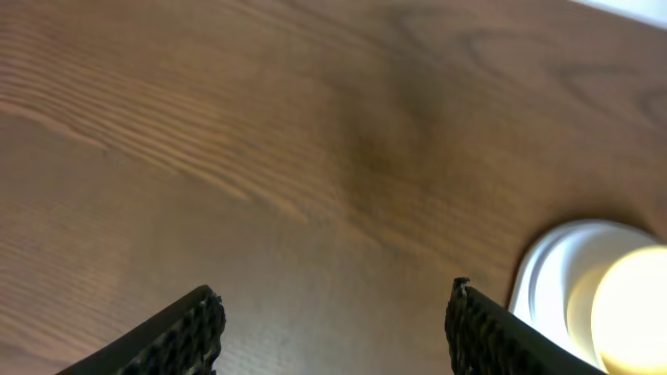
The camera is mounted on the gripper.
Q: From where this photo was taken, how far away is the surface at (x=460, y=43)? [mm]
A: The camera is 377mm from the surface at (x=460, y=43).
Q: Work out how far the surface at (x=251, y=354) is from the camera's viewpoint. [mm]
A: The surface at (x=251, y=354) sits about 296mm away.
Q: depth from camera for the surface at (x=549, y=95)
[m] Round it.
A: Close to 0.36m.
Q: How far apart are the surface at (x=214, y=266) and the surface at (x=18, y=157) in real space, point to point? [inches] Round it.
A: Approximately 9in.
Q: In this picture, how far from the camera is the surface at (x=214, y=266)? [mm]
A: 312mm or so.
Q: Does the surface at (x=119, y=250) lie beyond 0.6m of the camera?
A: no
